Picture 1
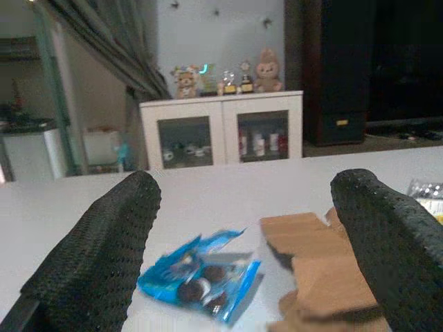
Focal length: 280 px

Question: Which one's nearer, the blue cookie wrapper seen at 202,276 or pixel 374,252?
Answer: Pixel 374,252

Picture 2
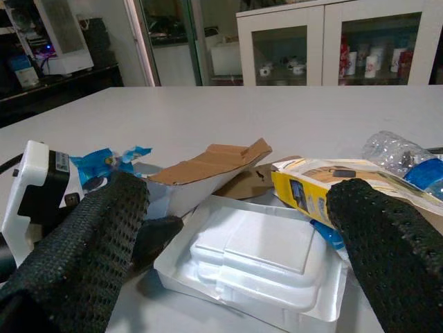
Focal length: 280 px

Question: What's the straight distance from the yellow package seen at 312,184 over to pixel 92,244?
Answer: ~0.173 m

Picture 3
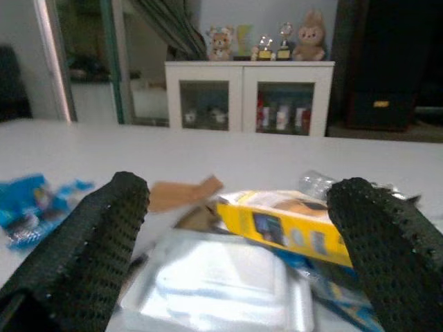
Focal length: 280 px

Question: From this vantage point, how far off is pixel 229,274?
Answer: ~0.232 m

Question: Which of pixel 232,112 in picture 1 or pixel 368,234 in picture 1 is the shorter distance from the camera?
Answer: Pixel 368,234 in picture 1

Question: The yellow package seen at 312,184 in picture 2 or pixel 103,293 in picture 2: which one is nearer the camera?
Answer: Pixel 103,293 in picture 2

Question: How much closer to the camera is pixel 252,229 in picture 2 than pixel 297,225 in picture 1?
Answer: 0.181 m

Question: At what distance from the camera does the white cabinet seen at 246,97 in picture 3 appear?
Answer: ~1.210 m

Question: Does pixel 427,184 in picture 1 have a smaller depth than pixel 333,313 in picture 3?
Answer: No

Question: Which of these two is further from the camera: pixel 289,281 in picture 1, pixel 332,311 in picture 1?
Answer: Pixel 289,281 in picture 1

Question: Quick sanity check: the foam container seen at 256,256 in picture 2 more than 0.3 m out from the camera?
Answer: No

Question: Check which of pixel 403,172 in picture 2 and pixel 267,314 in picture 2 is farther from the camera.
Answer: Pixel 403,172 in picture 2

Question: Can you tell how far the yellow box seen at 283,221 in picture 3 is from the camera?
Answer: ~0.225 m

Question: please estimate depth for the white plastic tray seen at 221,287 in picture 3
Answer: ~0.221 m

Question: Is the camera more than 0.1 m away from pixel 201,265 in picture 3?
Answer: Yes

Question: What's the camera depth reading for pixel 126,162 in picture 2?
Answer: ~0.413 m

